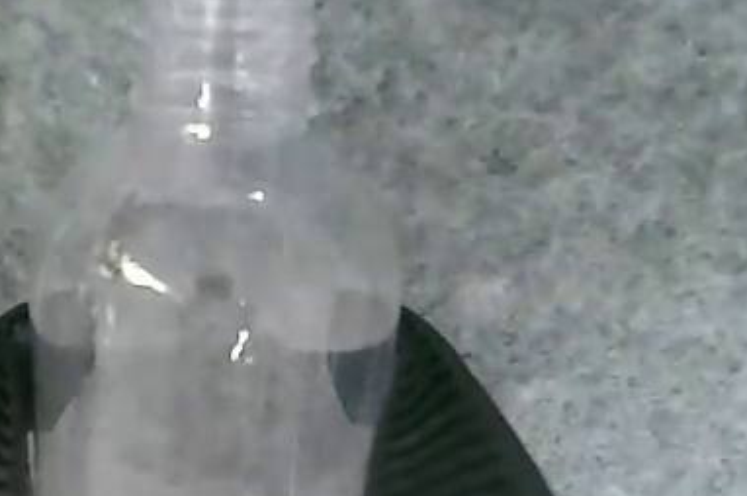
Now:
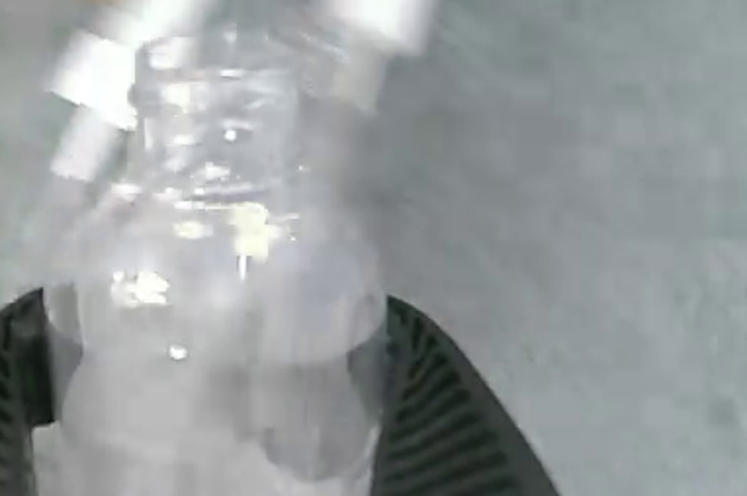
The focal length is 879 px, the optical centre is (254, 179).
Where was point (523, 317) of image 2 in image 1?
[457, 55]
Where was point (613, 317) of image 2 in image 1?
[669, 40]
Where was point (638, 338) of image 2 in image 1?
[728, 83]
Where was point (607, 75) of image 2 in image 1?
out of view
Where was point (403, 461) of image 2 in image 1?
on the gripper
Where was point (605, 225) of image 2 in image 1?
out of view
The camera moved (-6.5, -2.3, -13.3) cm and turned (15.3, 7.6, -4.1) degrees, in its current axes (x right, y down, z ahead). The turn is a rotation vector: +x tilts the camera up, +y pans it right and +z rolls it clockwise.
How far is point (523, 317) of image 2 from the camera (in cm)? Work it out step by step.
Match in image 1: (457, 55)
Lens distortion: small
Corrected for the turn = (457, 55) rotated by (-15.3, -7.6, 4.1) degrees = (336, 302)
Parallax in x = 336 - 523 = -187 px
Pixels from centre = 336 - 254 = 82 px
Depth = (focal length · move right - pixels from centre · move ahead) / parallax = (879 · (-6.5) - 82 · (-13.3)) / (-187) = (-5713.5 - (-1090.6)) / (-187) = -4622.9 / (-187) = 24.7 cm
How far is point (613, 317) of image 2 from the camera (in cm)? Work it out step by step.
Match in image 1: (669, 40)
Lens distortion: small
Corrected for the turn = (669, 40) rotated by (-15.3, -7.6, 4.1) degrees = (533, 302)
Parallax in x = 533 - 613 = -80 px
Pixels from centre = 533 - 254 = 279 px
Depth = (focal length · move right - pixels from centre · move ahead) / parallax = (879 · (-6.5) - 279 · (-13.3)) / (-80) = (-5713.5 - (-3710.7)) / (-80) = -2002.8 / (-80) = 25.0 cm
